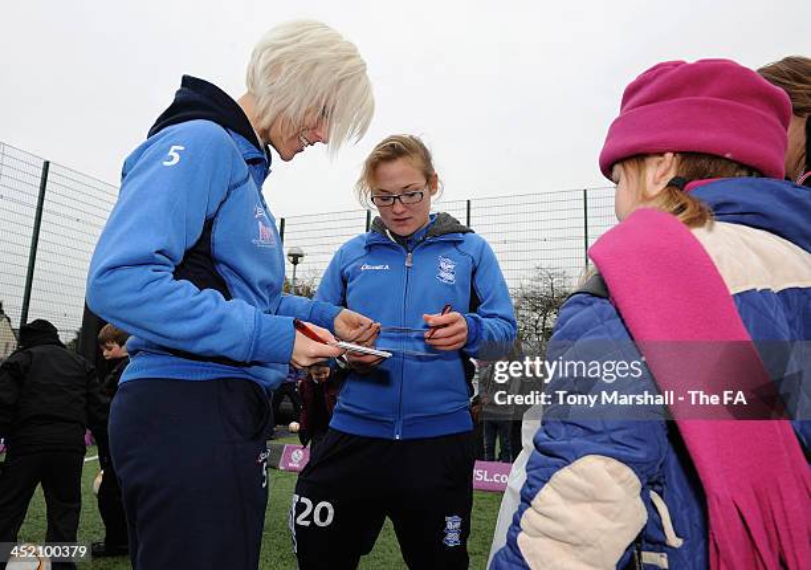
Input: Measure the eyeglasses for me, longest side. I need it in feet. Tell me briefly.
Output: Approximately 0.4 feet.
